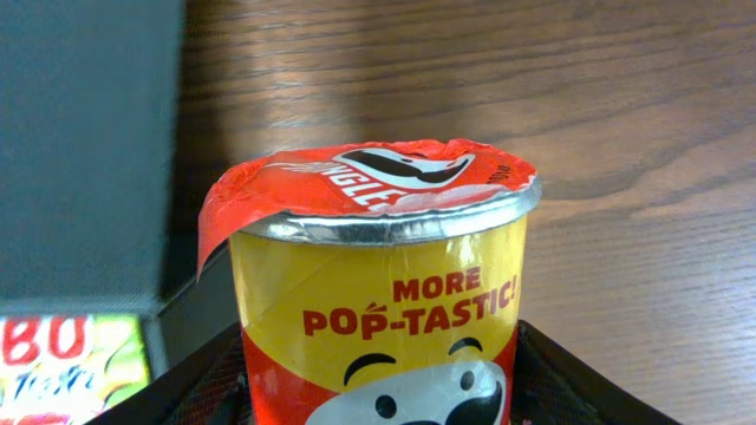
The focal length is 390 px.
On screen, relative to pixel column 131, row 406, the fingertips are higher.
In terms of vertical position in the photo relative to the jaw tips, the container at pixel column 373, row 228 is further up.
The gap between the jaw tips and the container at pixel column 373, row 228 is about 5cm.
